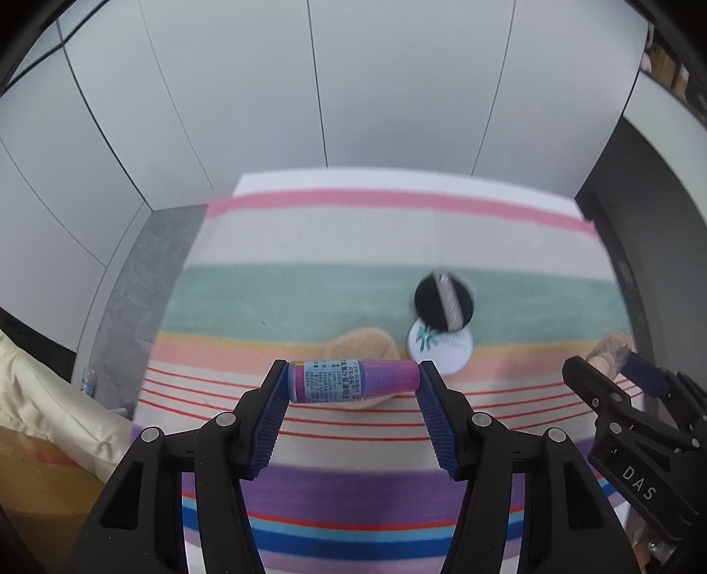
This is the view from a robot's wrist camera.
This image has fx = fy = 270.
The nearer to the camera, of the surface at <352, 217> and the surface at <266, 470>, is the surface at <266, 470>.
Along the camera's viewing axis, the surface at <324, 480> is 18.2cm out.
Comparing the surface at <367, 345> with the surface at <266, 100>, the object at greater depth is the surface at <266, 100>.
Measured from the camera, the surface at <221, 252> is 28.5cm away.
